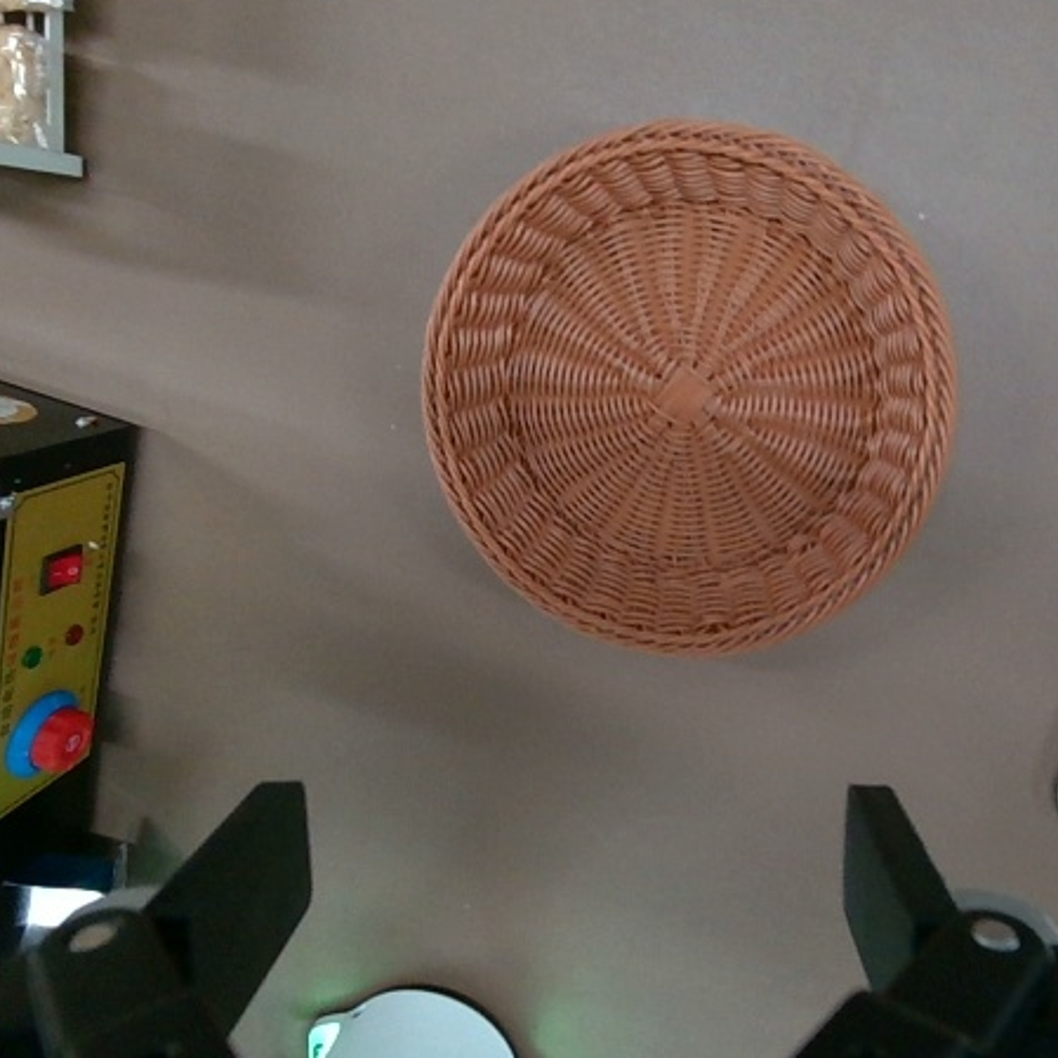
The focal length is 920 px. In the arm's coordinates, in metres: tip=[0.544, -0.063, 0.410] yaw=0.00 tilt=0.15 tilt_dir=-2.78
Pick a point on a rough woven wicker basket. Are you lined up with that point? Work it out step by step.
Rough woven wicker basket: at (689, 361)
Where the gripper would land: (723, 448)
Offset right in the picture ~ -0.020 m
Offset up in the picture ~ 0.051 m
Picture right, in the arm's axes = (cos(yaw), sin(yaw)) = (cos(0.00), sin(0.00)) = (1.000, 0.000)
Picture up, in the arm's axes = (-sin(yaw), cos(yaw)) = (0.000, 1.000)
Move = offset right * picture right + offset up * picture up = -0.020 * (1.000, 0.000) + 0.051 * (0.000, 1.000) = (-0.020, 0.051) m
Target = tip + move = (0.544, -0.063) + (-0.020, 0.051) = (0.524, -0.012) m
Length of the move = sqrt((-0.020)**2 + 0.051**2) = 0.055 m
Lined up (within 0.02 m)? 0.055 >= 0.02, so no
